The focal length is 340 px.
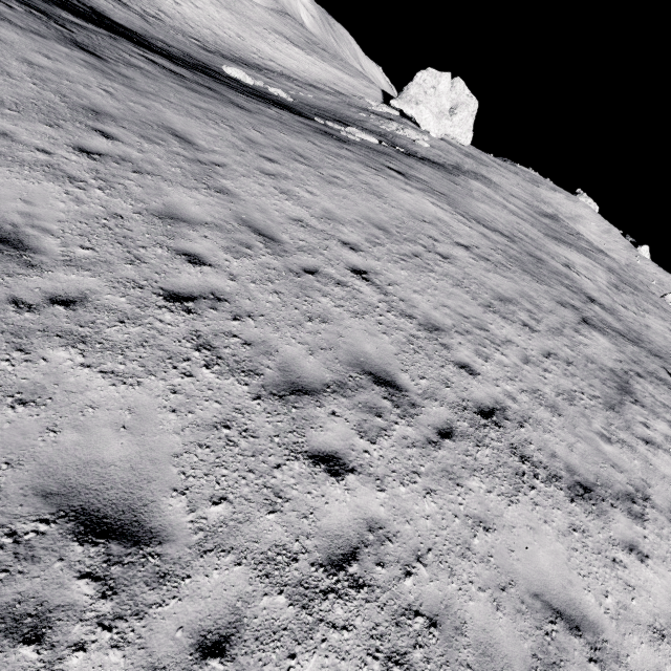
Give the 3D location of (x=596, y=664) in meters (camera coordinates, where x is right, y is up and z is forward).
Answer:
(3.29, -4.16, 4.24)

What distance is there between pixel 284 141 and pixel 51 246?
9544 mm

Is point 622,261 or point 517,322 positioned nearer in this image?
point 517,322

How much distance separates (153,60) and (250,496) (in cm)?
1735

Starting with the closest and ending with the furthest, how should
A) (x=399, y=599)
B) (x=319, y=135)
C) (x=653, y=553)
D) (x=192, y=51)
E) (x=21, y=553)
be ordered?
(x=21, y=553) → (x=399, y=599) → (x=653, y=553) → (x=319, y=135) → (x=192, y=51)

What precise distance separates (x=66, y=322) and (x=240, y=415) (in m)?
2.38

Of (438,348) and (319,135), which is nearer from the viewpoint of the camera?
(438,348)

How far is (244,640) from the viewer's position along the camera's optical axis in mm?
2924

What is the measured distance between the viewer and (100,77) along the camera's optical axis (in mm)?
9234

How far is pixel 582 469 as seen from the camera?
672 cm

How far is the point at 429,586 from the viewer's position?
3938 mm

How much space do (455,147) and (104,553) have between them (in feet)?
161

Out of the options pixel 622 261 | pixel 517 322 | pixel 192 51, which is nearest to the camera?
pixel 517 322

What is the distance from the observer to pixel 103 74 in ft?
31.1

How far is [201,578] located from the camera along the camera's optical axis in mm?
3062

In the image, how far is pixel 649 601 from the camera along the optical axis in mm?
5293

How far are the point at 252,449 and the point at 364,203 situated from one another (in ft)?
29.6

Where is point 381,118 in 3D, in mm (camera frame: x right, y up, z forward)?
(4482, 21275, 32969)

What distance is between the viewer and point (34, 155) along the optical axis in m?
5.76

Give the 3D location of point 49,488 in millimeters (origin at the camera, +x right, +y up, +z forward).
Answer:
(-2551, -1362, 2996)

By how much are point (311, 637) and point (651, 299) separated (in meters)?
30.8

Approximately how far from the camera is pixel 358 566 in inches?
147

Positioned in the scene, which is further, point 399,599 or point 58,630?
point 399,599
